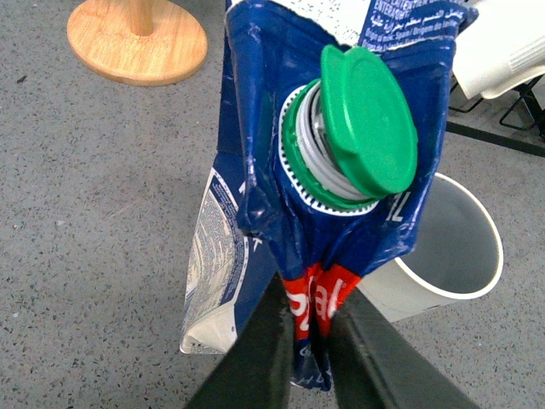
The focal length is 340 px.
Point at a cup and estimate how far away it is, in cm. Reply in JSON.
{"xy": [455, 264], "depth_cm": 22.2}
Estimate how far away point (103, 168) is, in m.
0.263
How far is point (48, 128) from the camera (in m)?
0.268
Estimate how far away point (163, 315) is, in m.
0.221
